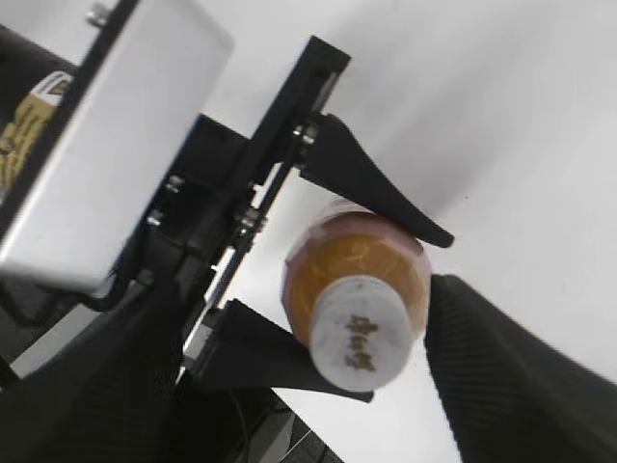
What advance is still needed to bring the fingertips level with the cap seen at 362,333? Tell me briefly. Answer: Approx. 0.8 cm.
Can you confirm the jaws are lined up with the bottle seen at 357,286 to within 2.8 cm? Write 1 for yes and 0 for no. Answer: 1
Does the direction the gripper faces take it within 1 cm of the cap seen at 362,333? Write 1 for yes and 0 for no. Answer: 0
